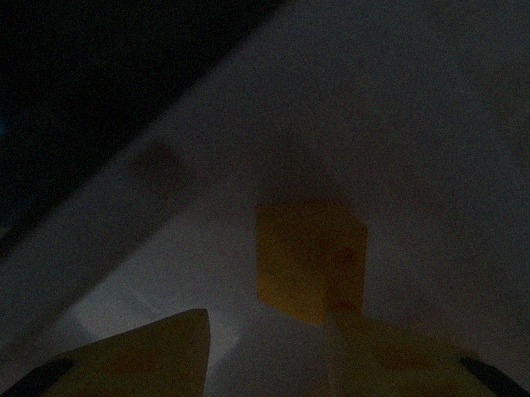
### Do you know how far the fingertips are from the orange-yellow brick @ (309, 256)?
2.3 cm

